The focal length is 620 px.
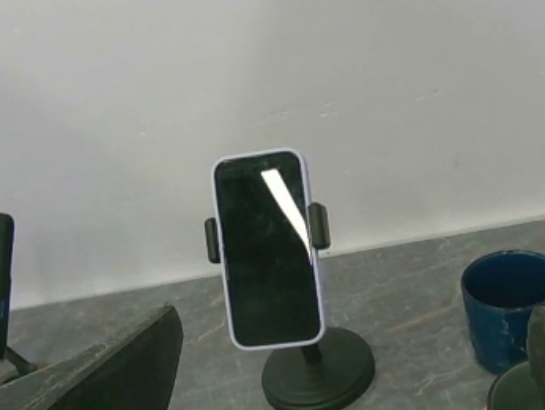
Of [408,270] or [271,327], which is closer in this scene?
[271,327]

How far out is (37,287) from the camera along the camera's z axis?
0.91 metres

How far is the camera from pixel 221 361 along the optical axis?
2.174ft

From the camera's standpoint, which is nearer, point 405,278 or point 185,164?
point 405,278

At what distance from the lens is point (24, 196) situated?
2.774ft

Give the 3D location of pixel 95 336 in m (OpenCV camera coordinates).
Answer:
(-0.213, 0.161, 0.778)

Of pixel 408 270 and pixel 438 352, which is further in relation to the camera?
pixel 408 270

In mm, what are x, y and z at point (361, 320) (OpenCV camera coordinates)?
(97, 126, 657)

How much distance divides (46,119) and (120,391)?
732 mm

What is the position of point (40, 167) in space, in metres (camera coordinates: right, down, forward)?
(-0.288, -0.045, 0.823)

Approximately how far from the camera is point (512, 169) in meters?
0.74

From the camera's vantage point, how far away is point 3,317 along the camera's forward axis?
66.4cm

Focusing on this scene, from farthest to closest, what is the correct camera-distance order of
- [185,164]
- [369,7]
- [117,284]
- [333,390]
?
[117,284] → [185,164] → [369,7] → [333,390]

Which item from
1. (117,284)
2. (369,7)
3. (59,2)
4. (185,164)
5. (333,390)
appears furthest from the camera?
(117,284)

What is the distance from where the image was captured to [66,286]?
903mm

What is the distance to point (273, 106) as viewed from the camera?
748 mm

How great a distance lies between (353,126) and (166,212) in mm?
271

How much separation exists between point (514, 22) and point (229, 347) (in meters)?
0.48

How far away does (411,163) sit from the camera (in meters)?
0.76

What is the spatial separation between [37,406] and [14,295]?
2.948ft

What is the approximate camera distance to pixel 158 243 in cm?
85.5

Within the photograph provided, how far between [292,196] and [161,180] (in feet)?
1.25

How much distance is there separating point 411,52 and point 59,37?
1.316 feet
